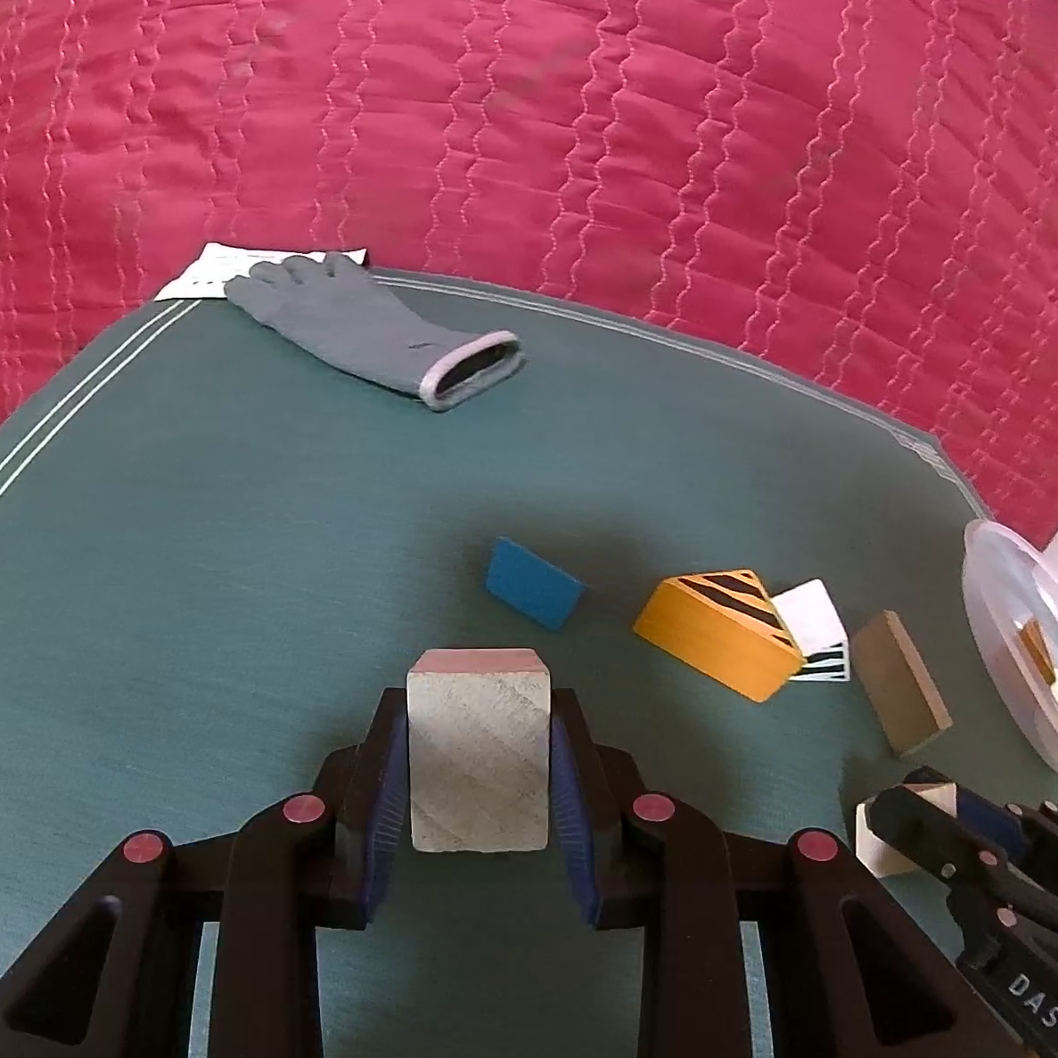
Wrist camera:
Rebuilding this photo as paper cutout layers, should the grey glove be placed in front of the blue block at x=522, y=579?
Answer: no
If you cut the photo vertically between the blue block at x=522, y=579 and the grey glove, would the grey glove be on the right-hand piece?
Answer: no
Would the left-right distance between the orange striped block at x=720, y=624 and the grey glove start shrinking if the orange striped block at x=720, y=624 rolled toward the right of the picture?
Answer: no
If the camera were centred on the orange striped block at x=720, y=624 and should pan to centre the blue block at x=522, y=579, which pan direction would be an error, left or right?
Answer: right
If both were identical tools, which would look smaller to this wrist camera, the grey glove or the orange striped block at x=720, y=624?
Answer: the grey glove
